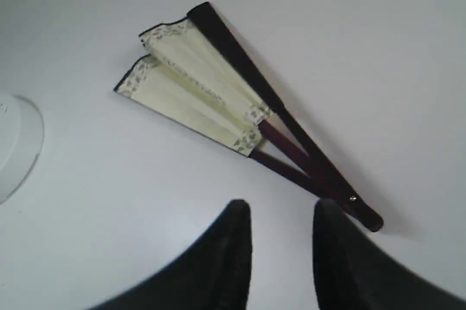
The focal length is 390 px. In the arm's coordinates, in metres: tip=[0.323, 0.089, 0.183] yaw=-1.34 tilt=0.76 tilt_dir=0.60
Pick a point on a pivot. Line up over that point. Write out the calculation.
Pivot: at (352, 198)
Spot straight below the gripper: (363, 262)
Error right in the picture ≈ -0.003 m
Error up in the picture ≈ 0.045 m
Picture right, in the arm's axes = (cos(yaw), sin(yaw)) = (cos(-1.34), sin(-1.34)) = (0.229, -0.973)
Picture up, in the arm's axes = (-sin(yaw), cos(yaw)) = (0.973, 0.229)
Move = error right * picture right + error up * picture up = -0.003 * (0.229, -0.973) + 0.045 * (0.973, 0.229) = (0.043, 0.013) m
New position = tip + move = (0.323, 0.089) + (0.043, 0.013) = (0.366, 0.102) m
Length of the move = sqrt(0.043^2 + 0.013^2) = 0.045 m
Lined up before the move (within 0.02 m)? 0.045 >= 0.02, so no
